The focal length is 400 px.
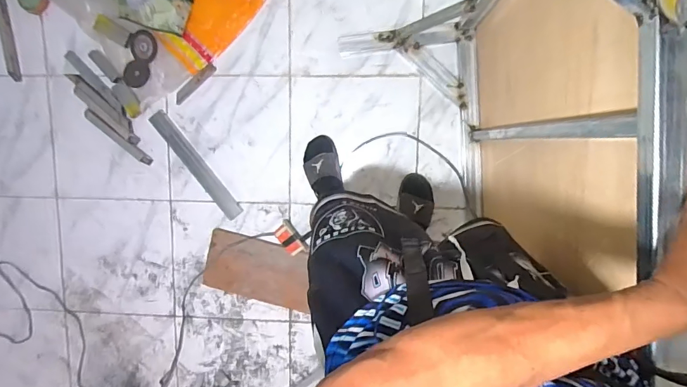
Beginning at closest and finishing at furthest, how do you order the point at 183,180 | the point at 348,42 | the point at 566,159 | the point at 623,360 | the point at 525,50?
the point at 623,360, the point at 566,159, the point at 525,50, the point at 348,42, the point at 183,180

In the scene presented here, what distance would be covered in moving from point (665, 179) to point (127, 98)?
131.6 cm

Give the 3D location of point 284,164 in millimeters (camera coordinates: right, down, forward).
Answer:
(-180, -88, 1228)

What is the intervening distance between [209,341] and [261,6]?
1037 millimetres

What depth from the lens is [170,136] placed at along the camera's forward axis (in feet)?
4.05

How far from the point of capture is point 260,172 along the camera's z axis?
1.24 meters

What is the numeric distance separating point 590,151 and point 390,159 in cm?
68.2

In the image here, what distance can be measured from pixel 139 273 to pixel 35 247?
35.4 cm

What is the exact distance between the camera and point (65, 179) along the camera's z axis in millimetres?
1294

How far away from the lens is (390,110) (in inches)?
46.85

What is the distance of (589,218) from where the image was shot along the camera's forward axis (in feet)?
1.85

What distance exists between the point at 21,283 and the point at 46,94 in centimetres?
61.0

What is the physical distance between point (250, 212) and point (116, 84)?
563 millimetres

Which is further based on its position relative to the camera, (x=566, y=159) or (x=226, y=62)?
(x=226, y=62)

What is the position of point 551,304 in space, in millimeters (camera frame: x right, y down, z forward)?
(147, 78, 284)

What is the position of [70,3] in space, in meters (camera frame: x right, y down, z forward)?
(-0.822, -0.570, 1.212)

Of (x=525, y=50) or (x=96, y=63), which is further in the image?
(x=96, y=63)

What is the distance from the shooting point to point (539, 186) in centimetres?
71.8

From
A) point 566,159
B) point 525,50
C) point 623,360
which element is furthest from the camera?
point 525,50

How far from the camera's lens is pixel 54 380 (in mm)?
1279

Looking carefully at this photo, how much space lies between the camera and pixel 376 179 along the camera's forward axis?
1211 millimetres

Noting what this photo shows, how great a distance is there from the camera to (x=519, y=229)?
2.645 feet
